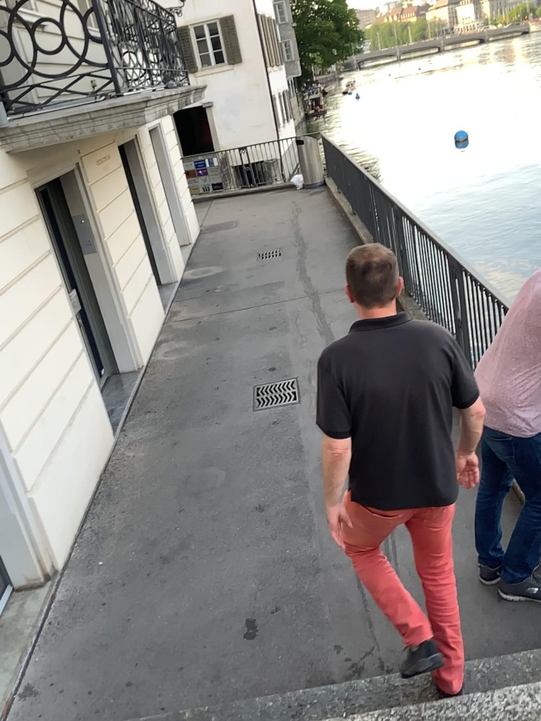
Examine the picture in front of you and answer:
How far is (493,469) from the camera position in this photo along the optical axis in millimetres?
3410

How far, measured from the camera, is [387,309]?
7.86ft

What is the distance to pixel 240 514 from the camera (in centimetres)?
473

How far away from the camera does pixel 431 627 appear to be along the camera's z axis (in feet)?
9.37

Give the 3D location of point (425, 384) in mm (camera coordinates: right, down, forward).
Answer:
(511, 81, 2391)

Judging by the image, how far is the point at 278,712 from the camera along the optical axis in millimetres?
3027

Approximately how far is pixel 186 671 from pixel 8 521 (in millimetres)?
1471

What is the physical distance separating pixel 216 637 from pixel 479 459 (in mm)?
1601

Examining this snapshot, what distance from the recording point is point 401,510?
8.42 feet

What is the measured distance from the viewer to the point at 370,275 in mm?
2329

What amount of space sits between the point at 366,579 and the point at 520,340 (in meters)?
1.20

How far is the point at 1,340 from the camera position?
4404mm

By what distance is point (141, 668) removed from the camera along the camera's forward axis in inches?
142

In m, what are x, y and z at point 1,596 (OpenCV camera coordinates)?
(-1.61, 1.42, 4.42)

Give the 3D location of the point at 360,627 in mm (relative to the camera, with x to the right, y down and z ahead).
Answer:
(443, 1315, 3573)

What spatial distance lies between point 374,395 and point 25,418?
2859 millimetres

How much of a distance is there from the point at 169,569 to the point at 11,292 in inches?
78.5
